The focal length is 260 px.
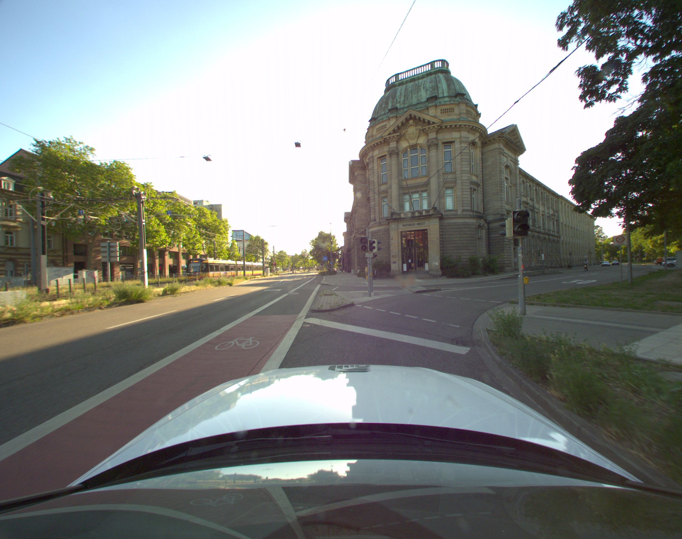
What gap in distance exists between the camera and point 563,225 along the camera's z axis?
5535 centimetres

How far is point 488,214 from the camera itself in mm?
33311

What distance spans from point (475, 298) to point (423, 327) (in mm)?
6496

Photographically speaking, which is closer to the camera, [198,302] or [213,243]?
[198,302]

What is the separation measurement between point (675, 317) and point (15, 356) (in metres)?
14.1

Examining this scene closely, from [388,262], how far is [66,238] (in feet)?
141

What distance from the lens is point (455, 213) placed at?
2941 centimetres

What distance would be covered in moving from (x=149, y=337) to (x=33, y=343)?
2.29m

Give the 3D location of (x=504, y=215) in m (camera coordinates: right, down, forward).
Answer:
(19.93, -6.46, 32.11)

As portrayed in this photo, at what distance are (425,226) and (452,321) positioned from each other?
2312cm

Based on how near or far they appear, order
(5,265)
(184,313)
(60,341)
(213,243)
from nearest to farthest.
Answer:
(60,341), (184,313), (5,265), (213,243)

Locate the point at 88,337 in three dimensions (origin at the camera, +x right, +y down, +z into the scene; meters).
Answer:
(-5.99, 1.61, 5.94)

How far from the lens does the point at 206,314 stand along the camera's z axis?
8960mm

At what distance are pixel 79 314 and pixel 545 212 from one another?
62494 mm

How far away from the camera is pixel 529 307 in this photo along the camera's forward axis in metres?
8.82

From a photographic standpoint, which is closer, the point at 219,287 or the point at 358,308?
the point at 358,308

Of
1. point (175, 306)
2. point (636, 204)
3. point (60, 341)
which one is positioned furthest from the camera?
point (636, 204)

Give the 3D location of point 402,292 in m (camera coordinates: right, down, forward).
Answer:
(3.22, 1.37, 14.41)

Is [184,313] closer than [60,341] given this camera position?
No

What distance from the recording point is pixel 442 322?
708 centimetres

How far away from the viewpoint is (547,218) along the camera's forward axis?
48.5 m

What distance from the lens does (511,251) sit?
32.8m

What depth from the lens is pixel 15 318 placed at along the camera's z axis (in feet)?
24.4
